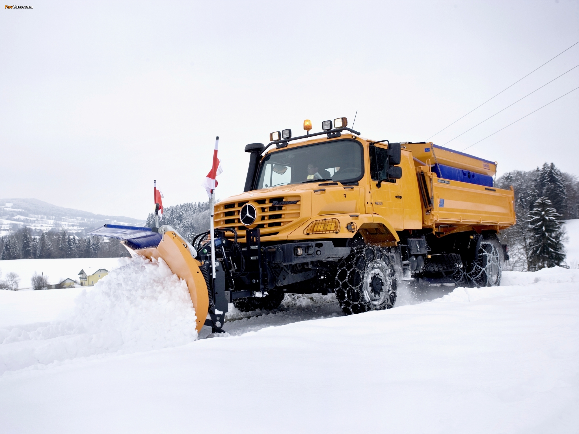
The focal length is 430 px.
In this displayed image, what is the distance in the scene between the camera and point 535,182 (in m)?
51.5

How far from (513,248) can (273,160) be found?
38.8 m

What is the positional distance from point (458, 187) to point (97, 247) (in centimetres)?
7410

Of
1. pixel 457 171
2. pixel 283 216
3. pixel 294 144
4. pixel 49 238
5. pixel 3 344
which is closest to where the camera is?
pixel 3 344

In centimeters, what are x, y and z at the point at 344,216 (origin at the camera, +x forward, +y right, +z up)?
(562, 71, 1)

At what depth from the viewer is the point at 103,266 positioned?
180 feet

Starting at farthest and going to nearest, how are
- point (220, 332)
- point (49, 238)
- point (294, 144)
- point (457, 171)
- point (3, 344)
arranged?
1. point (49, 238)
2. point (457, 171)
3. point (294, 144)
4. point (220, 332)
5. point (3, 344)

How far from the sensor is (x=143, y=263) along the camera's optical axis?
4781mm

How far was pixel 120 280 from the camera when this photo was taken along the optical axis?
4480 mm

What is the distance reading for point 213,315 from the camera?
15.7 feet

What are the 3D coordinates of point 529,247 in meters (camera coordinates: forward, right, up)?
(37.97, 21.10, -2.65)

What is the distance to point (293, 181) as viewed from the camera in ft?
22.4

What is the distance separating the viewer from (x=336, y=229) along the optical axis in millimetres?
5465

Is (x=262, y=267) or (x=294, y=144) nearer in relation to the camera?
(x=262, y=267)

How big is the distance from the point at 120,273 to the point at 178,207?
240 ft

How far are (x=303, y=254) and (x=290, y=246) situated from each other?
0.62ft

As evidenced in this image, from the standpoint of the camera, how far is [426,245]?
805 centimetres

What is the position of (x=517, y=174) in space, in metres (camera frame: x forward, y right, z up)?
(66.38, 35.07, 6.58)

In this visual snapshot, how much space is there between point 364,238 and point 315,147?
64.3 inches

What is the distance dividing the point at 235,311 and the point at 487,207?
6.20 meters

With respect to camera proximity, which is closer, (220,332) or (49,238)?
(220,332)

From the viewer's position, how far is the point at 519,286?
7.79 m

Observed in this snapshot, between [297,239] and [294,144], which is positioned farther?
[294,144]
